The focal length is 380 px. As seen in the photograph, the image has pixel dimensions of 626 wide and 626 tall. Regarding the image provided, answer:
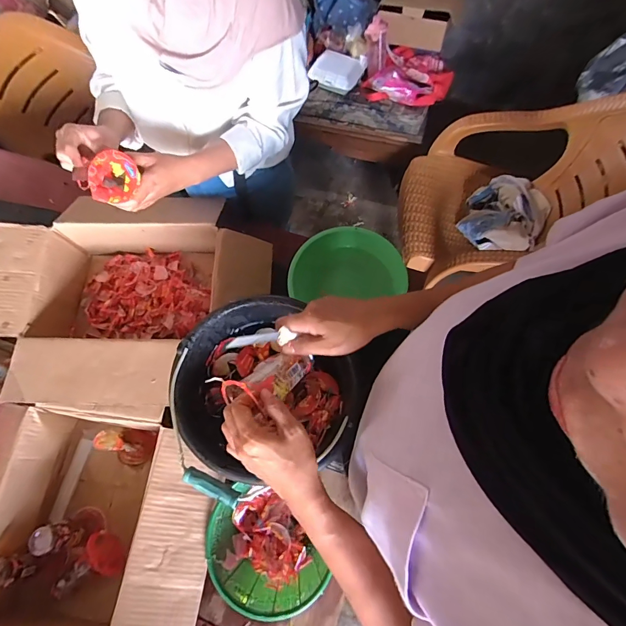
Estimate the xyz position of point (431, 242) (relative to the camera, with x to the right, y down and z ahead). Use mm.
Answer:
(406, -240, 1289)

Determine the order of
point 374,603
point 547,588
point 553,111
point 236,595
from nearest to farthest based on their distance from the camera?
point 547,588, point 374,603, point 236,595, point 553,111

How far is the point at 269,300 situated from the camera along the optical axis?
601 mm

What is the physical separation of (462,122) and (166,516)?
1.411m

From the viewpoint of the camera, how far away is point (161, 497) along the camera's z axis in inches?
23.53

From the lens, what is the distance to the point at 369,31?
4.641 feet

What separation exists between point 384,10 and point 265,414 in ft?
5.148

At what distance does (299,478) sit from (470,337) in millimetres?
217

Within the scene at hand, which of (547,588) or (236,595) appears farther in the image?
(236,595)

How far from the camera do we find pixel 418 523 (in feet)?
0.861

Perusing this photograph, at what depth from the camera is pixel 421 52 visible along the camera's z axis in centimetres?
148.1

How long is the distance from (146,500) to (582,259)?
0.647m

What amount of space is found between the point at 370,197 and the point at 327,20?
713mm

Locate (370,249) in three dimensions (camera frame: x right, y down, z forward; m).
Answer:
(0.123, -0.134, 0.796)

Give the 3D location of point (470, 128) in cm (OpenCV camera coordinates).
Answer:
(54.5, -63.6, 129.8)

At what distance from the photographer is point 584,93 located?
4.646 feet

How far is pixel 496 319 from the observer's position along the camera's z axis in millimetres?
273

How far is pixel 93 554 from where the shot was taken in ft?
2.046

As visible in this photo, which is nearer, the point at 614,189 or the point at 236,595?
the point at 236,595

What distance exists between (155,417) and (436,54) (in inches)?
65.16

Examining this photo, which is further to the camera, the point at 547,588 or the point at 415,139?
the point at 415,139

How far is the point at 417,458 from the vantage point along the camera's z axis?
0.279 metres

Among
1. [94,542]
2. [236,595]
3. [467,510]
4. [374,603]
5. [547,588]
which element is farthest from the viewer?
[94,542]
